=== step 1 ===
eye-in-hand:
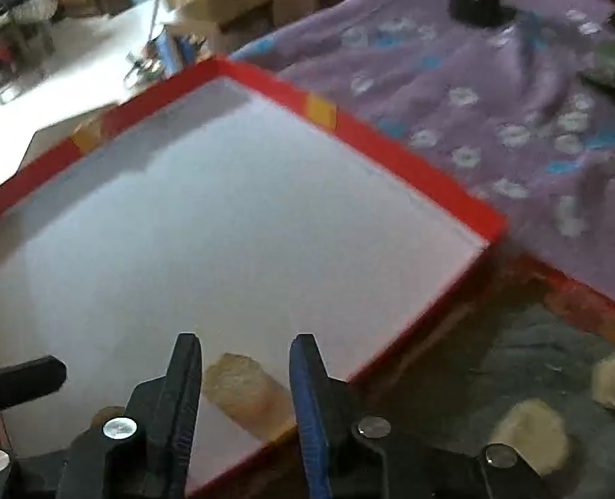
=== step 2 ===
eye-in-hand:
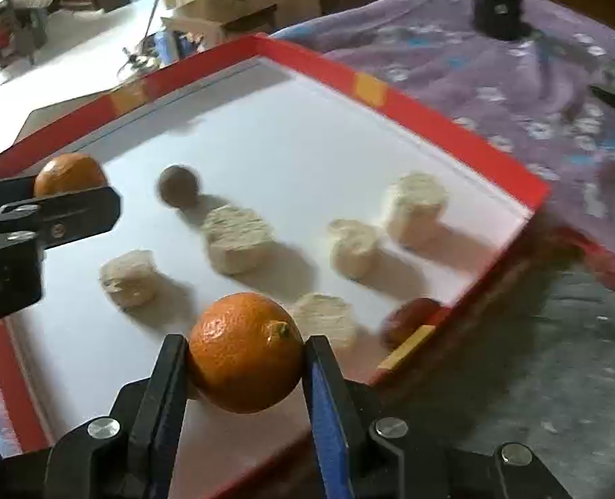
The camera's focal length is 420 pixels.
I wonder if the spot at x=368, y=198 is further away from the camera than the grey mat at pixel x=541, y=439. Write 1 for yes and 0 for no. 1
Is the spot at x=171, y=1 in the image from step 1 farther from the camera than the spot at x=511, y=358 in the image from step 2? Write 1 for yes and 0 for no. 1
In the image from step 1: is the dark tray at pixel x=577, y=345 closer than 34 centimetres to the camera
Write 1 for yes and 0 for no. 1
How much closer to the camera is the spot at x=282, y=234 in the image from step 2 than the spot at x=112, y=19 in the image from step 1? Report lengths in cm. 267.2 centimetres
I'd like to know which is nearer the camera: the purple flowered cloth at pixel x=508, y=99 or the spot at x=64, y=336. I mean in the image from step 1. the spot at x=64, y=336
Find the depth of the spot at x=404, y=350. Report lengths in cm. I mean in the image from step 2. 14.4 centimetres
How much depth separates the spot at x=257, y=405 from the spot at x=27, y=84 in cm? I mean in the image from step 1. 221.7 centimetres
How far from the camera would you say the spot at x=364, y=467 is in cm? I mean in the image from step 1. 7.4 centimetres
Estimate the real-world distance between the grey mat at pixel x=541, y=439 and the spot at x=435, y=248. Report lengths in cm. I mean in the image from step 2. 10.5 centimetres
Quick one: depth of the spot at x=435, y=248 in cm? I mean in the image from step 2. 20.3 centimetres
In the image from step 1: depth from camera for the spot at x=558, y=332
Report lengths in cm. 16.1 centimetres
